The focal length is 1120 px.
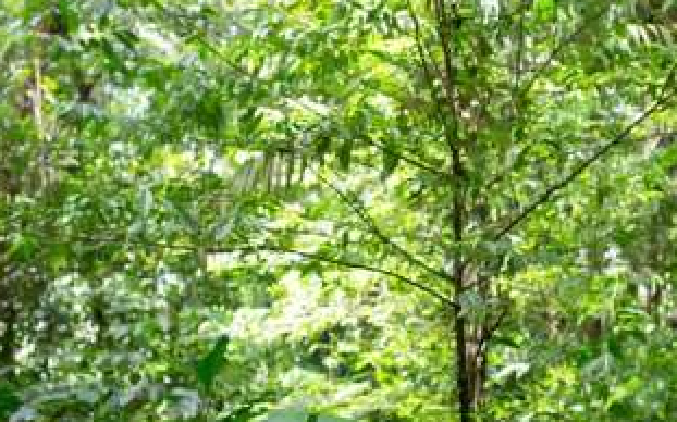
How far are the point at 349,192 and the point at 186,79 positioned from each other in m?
0.65

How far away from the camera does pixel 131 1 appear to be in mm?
3945

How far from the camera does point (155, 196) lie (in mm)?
3508

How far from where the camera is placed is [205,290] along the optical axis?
5.73 meters

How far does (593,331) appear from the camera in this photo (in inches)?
201

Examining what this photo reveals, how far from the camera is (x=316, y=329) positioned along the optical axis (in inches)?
193

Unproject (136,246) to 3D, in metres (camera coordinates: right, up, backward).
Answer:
(-0.65, -0.12, -3.72)

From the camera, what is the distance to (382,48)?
3.68 meters

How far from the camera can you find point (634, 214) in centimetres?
457

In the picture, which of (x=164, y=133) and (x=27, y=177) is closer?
(x=164, y=133)

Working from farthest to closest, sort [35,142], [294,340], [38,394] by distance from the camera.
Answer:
1. [35,142]
2. [294,340]
3. [38,394]

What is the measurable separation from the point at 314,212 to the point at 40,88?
388 centimetres

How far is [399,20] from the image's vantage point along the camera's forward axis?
366cm

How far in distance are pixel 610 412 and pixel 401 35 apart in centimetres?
168

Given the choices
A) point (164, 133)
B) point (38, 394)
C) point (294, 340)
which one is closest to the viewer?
point (38, 394)

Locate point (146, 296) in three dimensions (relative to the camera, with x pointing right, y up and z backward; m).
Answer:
(-1.05, -0.48, -6.35)

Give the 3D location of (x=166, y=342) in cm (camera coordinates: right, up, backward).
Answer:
(-84, -65, -562)

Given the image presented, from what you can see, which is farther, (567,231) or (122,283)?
(122,283)

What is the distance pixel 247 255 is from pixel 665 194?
7.25 ft

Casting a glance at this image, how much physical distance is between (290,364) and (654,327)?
2692 millimetres

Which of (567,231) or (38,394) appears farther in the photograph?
(567,231)

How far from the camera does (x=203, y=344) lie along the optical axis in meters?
5.49

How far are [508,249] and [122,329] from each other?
104 inches
